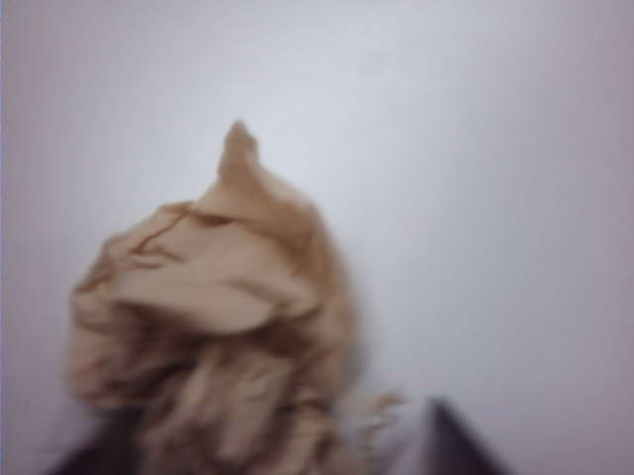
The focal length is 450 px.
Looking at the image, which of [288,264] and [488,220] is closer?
[288,264]

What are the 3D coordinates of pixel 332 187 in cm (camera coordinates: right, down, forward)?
(0.2, -1.4, 12.6)

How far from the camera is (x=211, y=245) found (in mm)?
100

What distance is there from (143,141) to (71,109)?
0.076 feet

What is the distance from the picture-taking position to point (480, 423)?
111 millimetres

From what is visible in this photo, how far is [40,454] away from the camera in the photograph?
10.5 cm

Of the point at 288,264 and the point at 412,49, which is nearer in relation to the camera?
the point at 288,264

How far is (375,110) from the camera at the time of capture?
0.133 meters

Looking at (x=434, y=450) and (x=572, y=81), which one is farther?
(x=572, y=81)

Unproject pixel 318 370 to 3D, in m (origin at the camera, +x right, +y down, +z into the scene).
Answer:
(-0.002, 0.029, 0.099)

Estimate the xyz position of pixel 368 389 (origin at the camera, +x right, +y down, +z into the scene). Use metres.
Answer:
(0.011, 0.037, 0.112)

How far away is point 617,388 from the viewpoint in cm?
11.4

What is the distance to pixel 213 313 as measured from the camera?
8.7 cm

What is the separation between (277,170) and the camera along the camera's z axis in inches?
4.97

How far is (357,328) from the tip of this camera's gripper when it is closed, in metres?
0.030

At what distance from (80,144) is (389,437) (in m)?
0.113

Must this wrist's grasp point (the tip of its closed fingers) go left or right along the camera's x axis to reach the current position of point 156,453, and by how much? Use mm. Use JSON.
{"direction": "left", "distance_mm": 25}

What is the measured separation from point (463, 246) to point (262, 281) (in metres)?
0.059

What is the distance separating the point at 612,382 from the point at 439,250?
2.13 inches

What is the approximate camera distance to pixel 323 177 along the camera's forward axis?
126mm

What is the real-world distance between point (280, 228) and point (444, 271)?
0.047 meters

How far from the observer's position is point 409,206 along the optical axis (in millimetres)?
125

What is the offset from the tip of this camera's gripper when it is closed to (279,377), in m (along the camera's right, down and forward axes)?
(0.000, -0.010, -0.003)

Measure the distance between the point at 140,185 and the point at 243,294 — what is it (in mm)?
54
